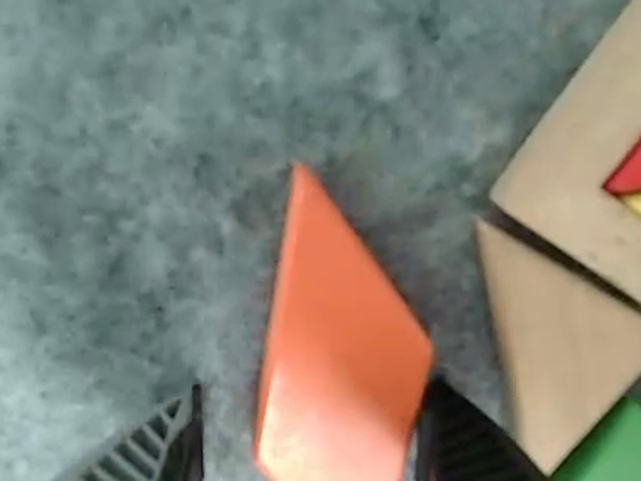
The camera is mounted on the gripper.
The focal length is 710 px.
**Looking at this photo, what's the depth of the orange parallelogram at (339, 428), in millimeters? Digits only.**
106

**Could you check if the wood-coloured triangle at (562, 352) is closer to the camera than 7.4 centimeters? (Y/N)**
N.

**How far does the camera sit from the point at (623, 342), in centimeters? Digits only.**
10.7

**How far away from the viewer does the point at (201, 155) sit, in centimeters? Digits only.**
10.0

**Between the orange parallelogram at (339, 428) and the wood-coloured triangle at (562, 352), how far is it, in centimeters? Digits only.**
3.4

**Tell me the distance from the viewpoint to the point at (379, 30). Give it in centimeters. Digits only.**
9.6

